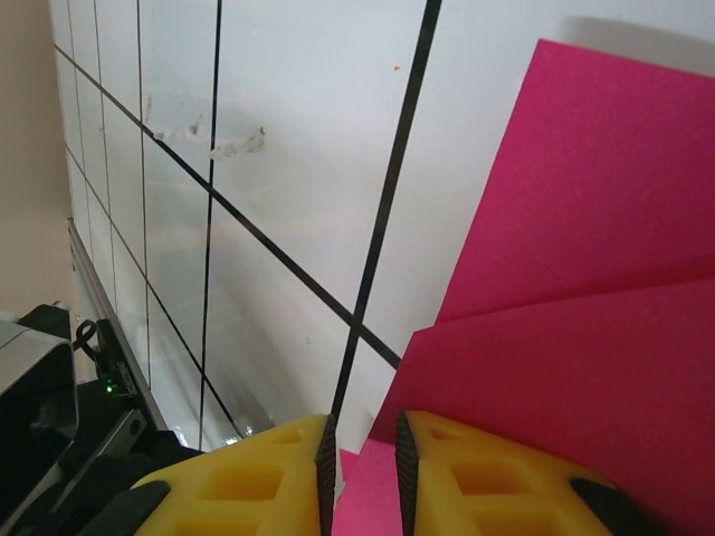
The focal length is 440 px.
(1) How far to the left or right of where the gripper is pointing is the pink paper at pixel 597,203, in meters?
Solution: About 0.032 m right, I think.
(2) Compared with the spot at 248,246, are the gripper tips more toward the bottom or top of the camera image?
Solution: The gripper tips are closer to the bottom edge than the spot at 248,246.
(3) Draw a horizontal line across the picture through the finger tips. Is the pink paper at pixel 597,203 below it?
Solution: No.
